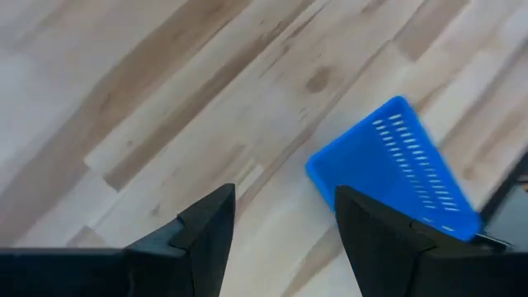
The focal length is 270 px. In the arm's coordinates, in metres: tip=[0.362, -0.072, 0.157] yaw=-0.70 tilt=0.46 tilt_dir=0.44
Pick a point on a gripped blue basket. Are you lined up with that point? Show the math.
Gripped blue basket: pixel (382, 159)
Spot straight below the gripper: (243, 180)
Gap right in the picture ≈ 0.156 m
Gap up in the picture ≈ 0.021 m
Picture right, in the arm's axes = (cos(yaw), sin(yaw)) = (cos(-0.70), sin(-0.70)) = (0.765, -0.644)
Picture up, in the arm's axes = (-sin(yaw), cos(yaw)) = (0.644, 0.765)
Move = gap right × picture right + gap up × picture up = 0.156 × (0.765, -0.644) + 0.021 × (0.644, 0.765) = (0.133, -0.084) m
Target = tip + move = (0.362, -0.072) + (0.133, -0.084) = (0.495, -0.156) m
Distance to move = √(0.133² + (-0.084)²) = 0.157 m
Lined up (within 0.02 m)? 0.157 ≥ 0.02, so no
